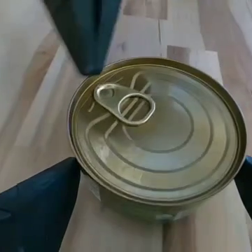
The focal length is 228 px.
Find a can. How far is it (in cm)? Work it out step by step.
Position in the image: (155, 136)
Endpoints: (113, 64), (200, 201)
Span in pixels = sqrt((200 - 113)**2 + (201 - 64)**2) = 162 px
Real span ~ 7.6 cm
Depth = focal length * real span / span in pixels = 228 * 7.6 / 162 = 10.7 cm
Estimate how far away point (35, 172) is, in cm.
12.1
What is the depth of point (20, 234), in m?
0.062
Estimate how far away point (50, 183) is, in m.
0.078
